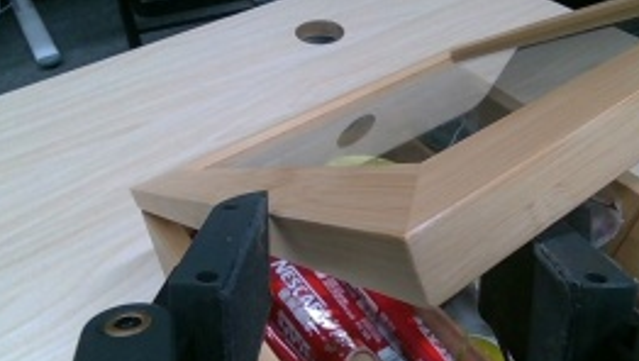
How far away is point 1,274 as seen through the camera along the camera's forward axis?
1.097 ft

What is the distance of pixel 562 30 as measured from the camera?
278 mm

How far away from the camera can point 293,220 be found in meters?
0.102

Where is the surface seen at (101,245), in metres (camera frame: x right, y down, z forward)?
(-0.143, 0.043, 0.350)

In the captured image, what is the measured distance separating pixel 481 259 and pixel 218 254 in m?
0.042

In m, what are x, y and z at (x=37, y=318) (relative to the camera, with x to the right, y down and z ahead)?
(-0.166, 0.081, 0.311)

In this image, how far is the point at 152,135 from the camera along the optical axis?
43.2 centimetres

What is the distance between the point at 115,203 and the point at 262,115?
0.139 meters

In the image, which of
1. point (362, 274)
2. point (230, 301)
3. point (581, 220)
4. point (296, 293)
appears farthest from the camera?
point (581, 220)

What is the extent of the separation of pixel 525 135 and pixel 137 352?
7.4 centimetres

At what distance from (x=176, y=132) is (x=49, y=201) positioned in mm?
107

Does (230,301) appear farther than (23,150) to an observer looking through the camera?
No

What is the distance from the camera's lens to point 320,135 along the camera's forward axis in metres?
0.293

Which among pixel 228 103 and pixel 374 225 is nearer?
pixel 374 225

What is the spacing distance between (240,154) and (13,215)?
7.28 inches

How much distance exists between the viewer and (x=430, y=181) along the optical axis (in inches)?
3.64

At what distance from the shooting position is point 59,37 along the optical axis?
1800mm

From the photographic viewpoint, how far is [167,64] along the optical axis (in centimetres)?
50.7

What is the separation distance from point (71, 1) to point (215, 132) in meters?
1.865

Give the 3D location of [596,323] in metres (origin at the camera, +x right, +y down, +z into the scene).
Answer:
(0.037, 0.019, 0.069)

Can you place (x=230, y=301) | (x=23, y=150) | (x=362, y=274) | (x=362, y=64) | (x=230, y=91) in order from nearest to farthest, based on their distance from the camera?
(x=230, y=301), (x=362, y=274), (x=23, y=150), (x=230, y=91), (x=362, y=64)

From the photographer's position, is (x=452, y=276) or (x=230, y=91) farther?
(x=230, y=91)

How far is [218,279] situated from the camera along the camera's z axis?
0.074 meters
